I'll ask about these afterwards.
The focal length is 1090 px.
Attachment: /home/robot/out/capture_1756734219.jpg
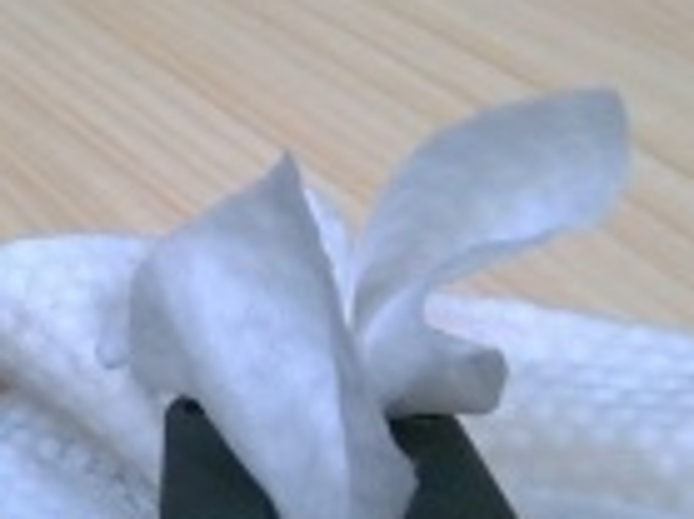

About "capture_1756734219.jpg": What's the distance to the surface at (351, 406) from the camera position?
That's 0.085 m.
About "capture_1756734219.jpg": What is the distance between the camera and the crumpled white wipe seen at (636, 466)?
It's 0.101 m away.
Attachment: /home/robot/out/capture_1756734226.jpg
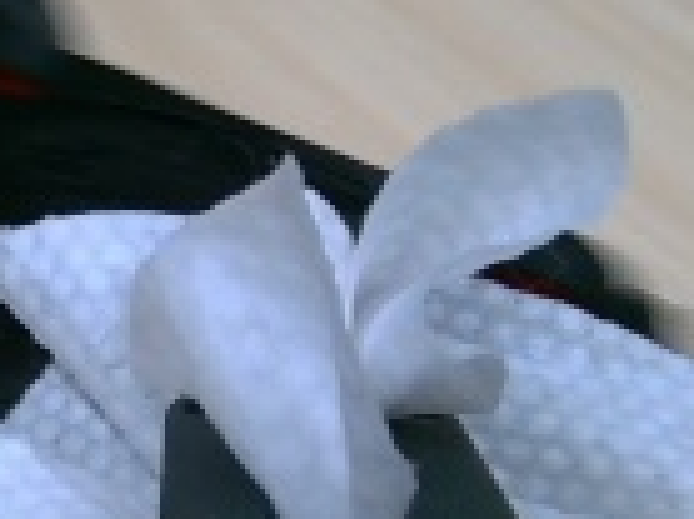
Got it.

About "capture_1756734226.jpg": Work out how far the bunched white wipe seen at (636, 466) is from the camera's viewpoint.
0.103 m or so.
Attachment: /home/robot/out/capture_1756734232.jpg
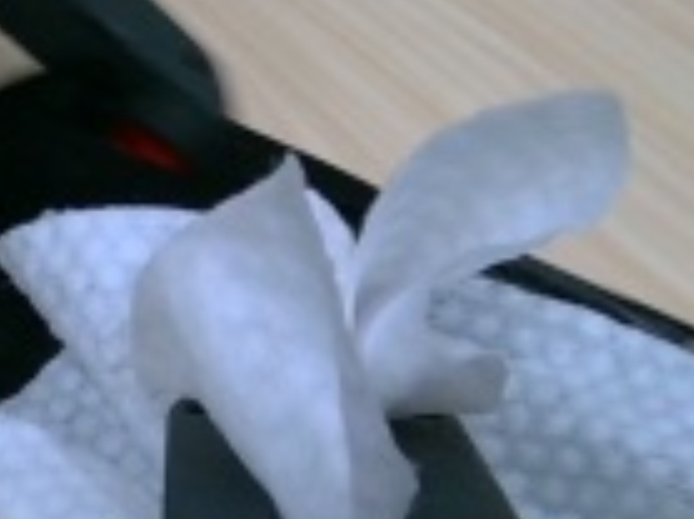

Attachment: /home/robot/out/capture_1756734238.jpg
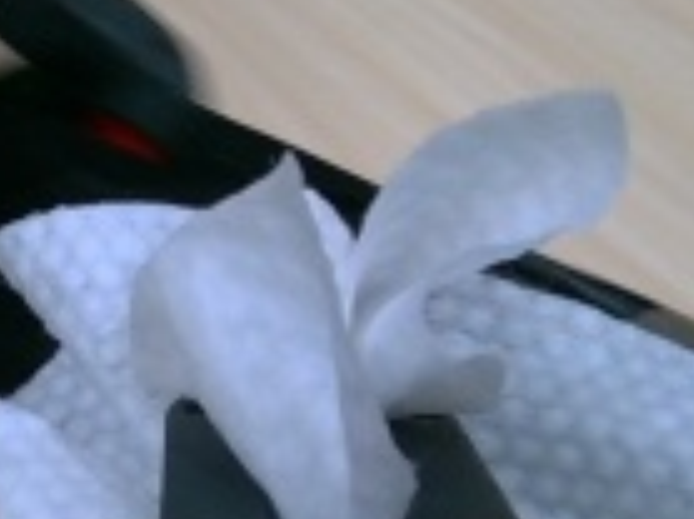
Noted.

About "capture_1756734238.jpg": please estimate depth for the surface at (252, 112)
Its depth is about 0.215 m.
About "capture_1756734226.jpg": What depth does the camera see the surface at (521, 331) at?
Maybe 0.114 m.
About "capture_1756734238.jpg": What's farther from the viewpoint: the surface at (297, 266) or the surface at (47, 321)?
I think the surface at (47, 321).
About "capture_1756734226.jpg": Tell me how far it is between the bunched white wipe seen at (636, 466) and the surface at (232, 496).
Just about 0.042 m.
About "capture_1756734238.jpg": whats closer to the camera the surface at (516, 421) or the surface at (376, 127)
The surface at (516, 421), it seems.
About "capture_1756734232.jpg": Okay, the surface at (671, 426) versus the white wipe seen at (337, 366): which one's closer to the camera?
It looks like the white wipe seen at (337, 366) is nearer.
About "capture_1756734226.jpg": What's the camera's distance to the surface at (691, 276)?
That's 0.198 m.
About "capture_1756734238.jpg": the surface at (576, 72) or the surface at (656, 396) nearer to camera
The surface at (656, 396), it seems.
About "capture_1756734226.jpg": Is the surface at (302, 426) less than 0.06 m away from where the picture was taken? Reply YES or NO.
NO
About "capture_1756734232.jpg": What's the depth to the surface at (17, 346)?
It's roughly 0.136 m from the lens.
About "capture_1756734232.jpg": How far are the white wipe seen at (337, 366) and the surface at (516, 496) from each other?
Just about 0.031 m.
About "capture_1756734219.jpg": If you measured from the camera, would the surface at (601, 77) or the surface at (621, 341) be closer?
Going with the surface at (621, 341).
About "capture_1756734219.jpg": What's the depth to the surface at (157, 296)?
0.094 m from the camera.
